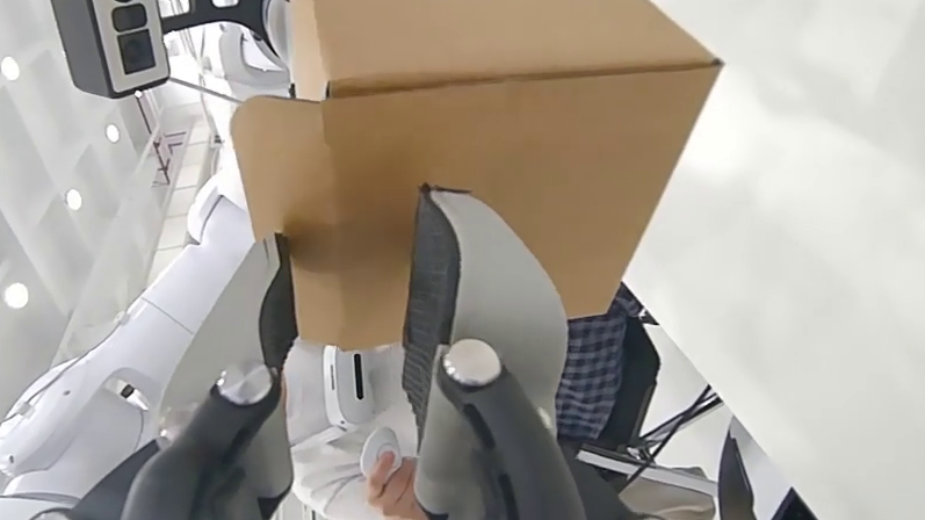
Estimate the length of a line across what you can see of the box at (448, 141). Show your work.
Physical size: about 10.8 cm
Endpoints: (240, 167), (698, 111)
Size in pixels = sqrt((698 - 240)^2 + (167 - 111)^2) = 461 px
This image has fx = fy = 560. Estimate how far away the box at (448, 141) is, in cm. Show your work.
Distance = focal length * physical size / size in pixels = 560 * 10.8 / 461 = 13.1 cm
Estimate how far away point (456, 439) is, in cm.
8.4
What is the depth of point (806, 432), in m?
0.286
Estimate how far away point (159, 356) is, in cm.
53.1
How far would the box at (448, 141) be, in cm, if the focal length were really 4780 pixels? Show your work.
Distance = focal length * physical size / size in pixels = 4780 * 10.8 / 461 = 112.0 cm
